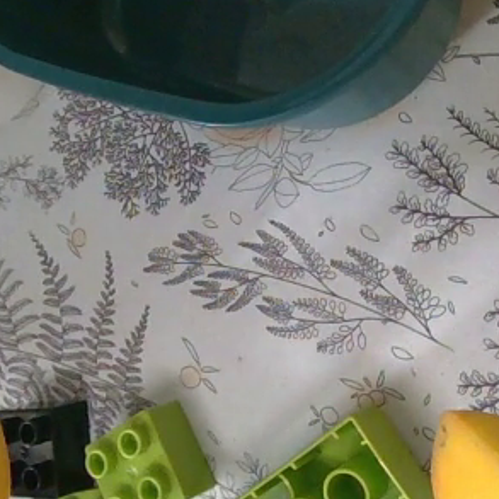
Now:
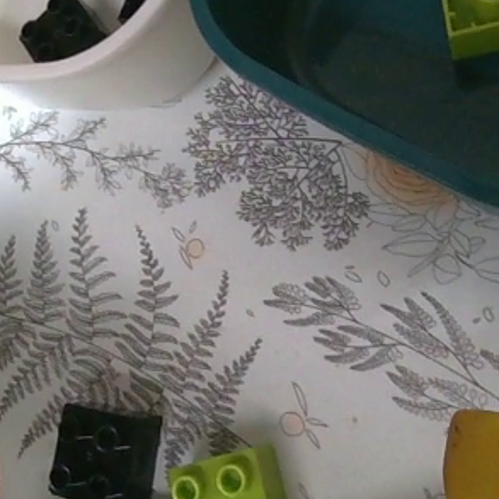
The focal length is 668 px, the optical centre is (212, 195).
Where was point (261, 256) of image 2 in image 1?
[132, 228]
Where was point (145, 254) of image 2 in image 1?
[41, 255]
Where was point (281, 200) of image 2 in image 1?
[137, 170]
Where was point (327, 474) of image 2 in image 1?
[228, 415]
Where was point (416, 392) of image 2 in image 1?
[285, 317]
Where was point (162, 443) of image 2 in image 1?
[92, 425]
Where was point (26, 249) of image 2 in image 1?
out of view
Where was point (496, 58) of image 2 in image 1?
out of view
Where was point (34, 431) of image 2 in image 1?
out of view
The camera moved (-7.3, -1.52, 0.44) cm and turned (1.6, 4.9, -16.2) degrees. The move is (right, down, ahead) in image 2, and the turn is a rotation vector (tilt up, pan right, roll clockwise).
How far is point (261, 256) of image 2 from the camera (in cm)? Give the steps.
In image 1: (132, 228)
Lens distortion: small
Without the rotation = (132, 228) rotated by (-1.6, -4.9, 16.2) degrees = (65, 215)
Disparity in x = 65 − 261 = -196 px
Pixels from centre = 65 − 212 = -147 px
Depth = (focal length × move right − pixels from centre × move ahead) / disparity = (668 × (-7.3) − (-147) × 0.44) / (-196) = (-4876.4 − (-64.68)) / (-196) = -4811.72 / (-196) = 24.5 cm
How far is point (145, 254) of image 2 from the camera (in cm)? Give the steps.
In image 1: (41, 255)
Lens distortion: small
Without the rotation = (41, 255) rotated by (-1.6, -4.9, 16.2) degrees = (-34, 216)
Disparity in x = -34 − 145 = -179 px
Pixels from centre = -34 − 212 = -246 px
Depth = (focal length × move right − pixels from centre × move ahead) / disparity = (668 × (-7.3) − (-246) × 0.44) / (-179) = (-4876.4 − (-108.24)) / (-179) = -4768.16 / (-179) = 26.6 cm
